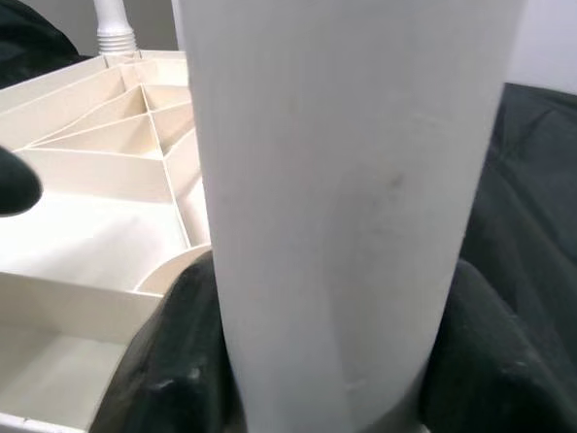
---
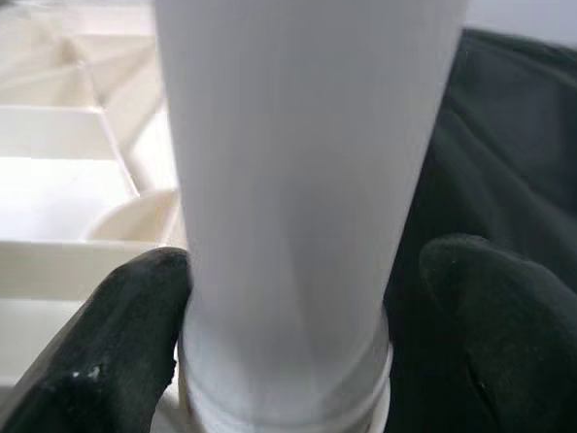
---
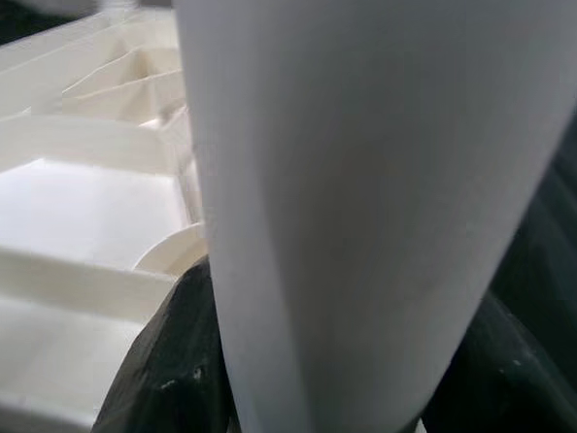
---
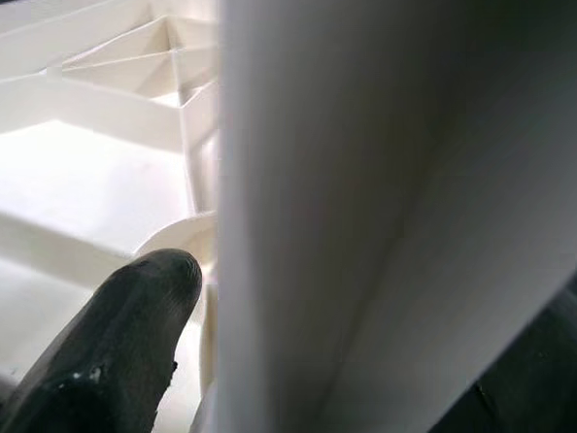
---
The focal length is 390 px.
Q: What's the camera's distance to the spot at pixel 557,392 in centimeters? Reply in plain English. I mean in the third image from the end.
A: The distance between the camera and the spot at pixel 557,392 comes out to 5.9cm.
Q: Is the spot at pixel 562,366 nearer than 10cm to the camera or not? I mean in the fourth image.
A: yes
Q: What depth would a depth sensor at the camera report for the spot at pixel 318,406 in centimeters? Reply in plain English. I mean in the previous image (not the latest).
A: The distance from the camera to the spot at pixel 318,406 is 5.6cm.
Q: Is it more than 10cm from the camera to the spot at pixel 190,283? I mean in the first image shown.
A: no
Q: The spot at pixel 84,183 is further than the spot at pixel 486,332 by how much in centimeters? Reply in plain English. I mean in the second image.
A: The spot at pixel 84,183 is farther from the camera than the spot at pixel 486,332 by 19.2cm.
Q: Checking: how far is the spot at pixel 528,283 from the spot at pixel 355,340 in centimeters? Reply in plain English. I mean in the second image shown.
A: Going straight from the spot at pixel 528,283 to the spot at pixel 355,340 covers 3.2cm.
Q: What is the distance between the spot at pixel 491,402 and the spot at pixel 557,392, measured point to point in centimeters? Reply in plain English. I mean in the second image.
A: The actual distance between the spot at pixel 491,402 and the spot at pixel 557,392 is close to 1.6cm.
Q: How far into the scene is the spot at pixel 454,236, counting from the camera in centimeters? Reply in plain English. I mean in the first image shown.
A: The estimated depth of the spot at pixel 454,236 from the camera is 5.4cm.
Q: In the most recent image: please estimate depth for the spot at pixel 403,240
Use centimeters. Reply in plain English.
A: The spot at pixel 403,240 has a depth from the camera of 7.5cm.
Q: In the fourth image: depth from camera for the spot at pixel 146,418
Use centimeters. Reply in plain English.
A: The distance from the camera to the spot at pixel 146,418 is 6.0cm.
